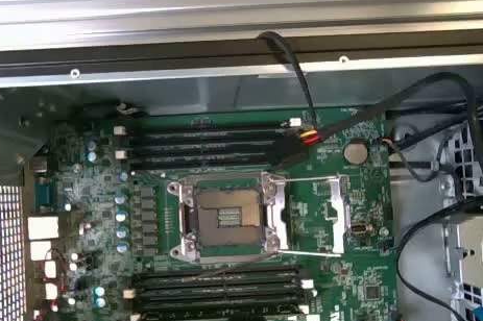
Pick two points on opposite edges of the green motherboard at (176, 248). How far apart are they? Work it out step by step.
Actual span ≈ 28.4 cm
Opposite edges: (61, 256), (391, 234)
Apparent span = √((391 − 61)² + (256 − 234)²) = 331 px
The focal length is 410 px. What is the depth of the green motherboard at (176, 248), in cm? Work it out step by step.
Depth = focal length × actual span / apparent span = 410 × 28.4 / 331 = 35.2 cm
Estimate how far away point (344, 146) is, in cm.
35.6
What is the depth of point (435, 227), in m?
0.367
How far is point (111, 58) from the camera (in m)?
0.208
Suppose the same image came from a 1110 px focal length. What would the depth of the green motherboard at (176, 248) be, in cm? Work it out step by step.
Depth = focal length × actual span / apparent span = 1110 × 28.4 / 331 = 95.2 cm
